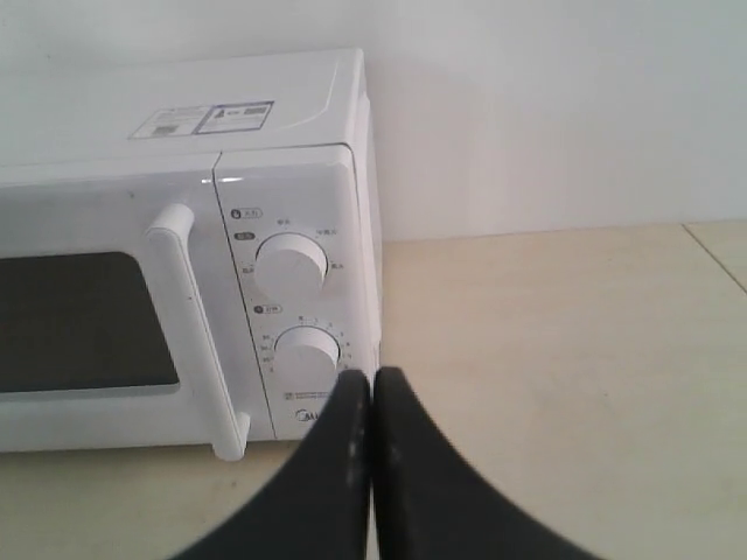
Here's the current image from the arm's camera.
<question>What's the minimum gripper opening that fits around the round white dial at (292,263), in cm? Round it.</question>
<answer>approximately 4 cm</answer>
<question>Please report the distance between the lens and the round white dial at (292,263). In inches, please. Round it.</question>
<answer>approximately 14 in</answer>
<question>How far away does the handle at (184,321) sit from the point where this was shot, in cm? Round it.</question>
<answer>approximately 36 cm</answer>
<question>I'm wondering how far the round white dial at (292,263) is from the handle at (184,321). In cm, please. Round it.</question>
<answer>approximately 8 cm</answer>
